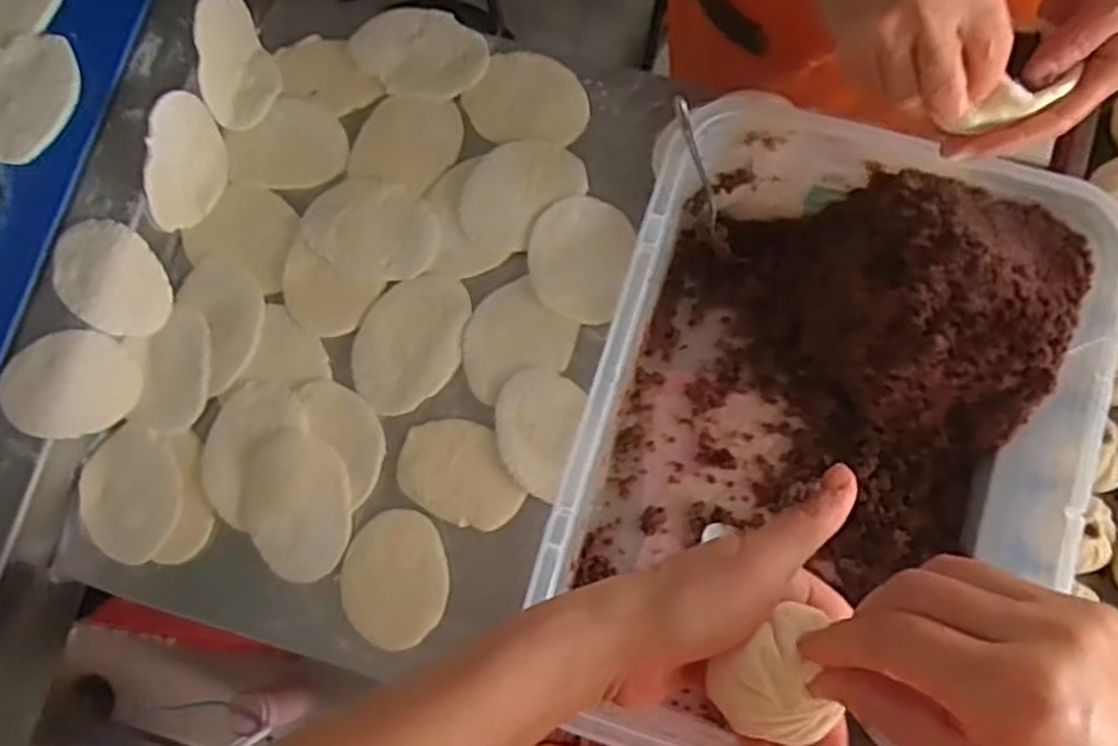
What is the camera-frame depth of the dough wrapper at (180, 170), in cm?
59.7
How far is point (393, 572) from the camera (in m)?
0.56
